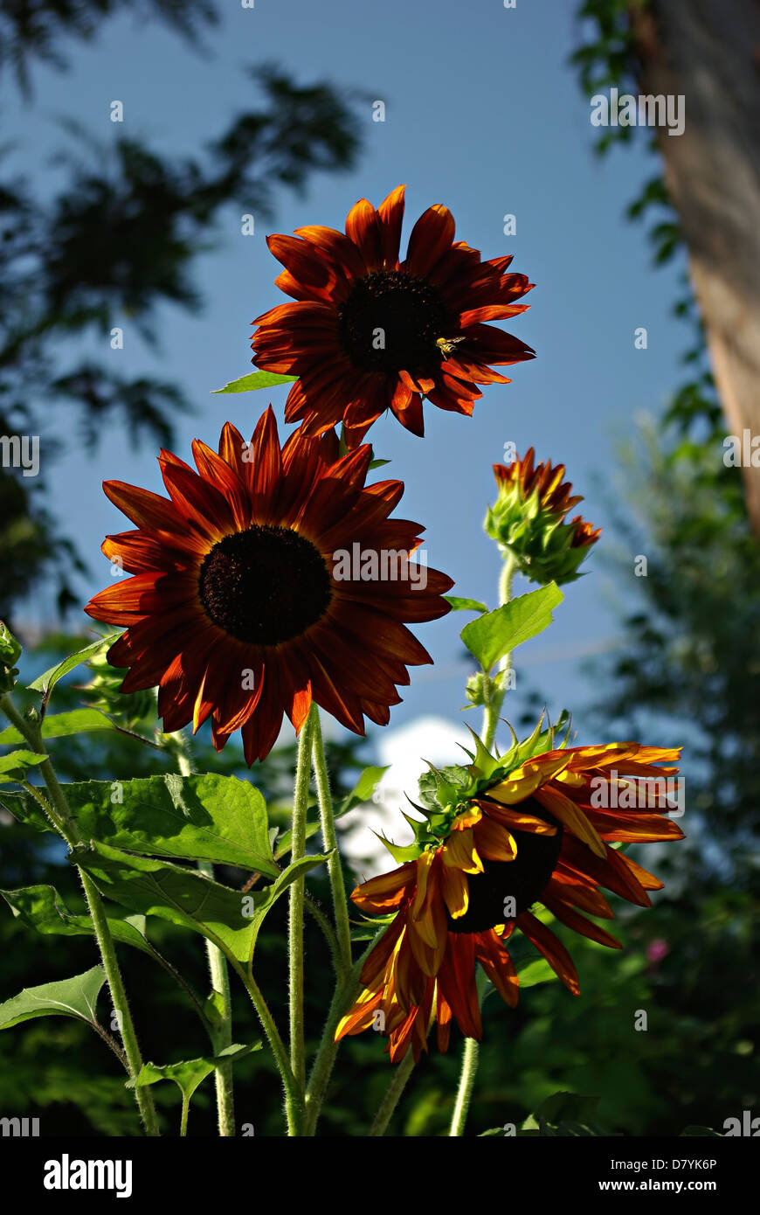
Query: need width of the sunflower bud
(Unit: cm) Answer in a sentence.
Result: The width across the sunflower bud works out to 4.8 cm.
Query: what depth is the dark sunflower center located at x=264, y=585 at
(Unit: cm) Answer in a sentence.
Result: The dark sunflower center located at x=264, y=585 lies at roughly 60.7 cm from the camera.
Query: What does the dark sunflower center located at x=264, y=585 measure across (cm)? Answer in a sentence.
Result: The width across the dark sunflower center located at x=264, y=585 works out to 5.5 cm.
Query: Depth of the sunflower bud from the viewer (cm)? Answer in a sentence.
Result: From the viewpoint of this photo, the sunflower bud is 71.3 cm away.
Query: Looking at this photo, what's the depth of the green leaf located at x=186, y=894 (cm)? Answer in a sentence.
Result: Measured from the camera, the green leaf located at x=186, y=894 is 56.6 cm away.
Query: distance the sunflower bud located at x=539, y=522 and the dark sunflower center located at x=264, y=585
(Unit: cm) Answer in a sentence.
Result: As the crow flies, the sunflower bud located at x=539, y=522 to the dark sunflower center located at x=264, y=585 is 16.9 cm.
